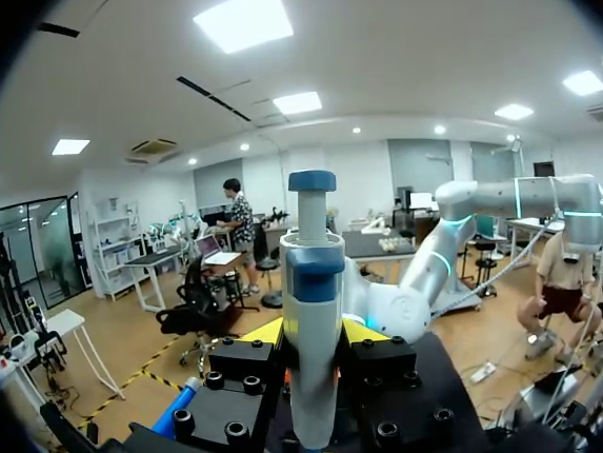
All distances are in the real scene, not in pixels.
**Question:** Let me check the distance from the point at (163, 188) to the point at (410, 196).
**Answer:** 5.99m

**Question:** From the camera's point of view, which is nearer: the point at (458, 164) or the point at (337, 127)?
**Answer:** the point at (337, 127)

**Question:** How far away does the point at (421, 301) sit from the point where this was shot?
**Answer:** 0.30m

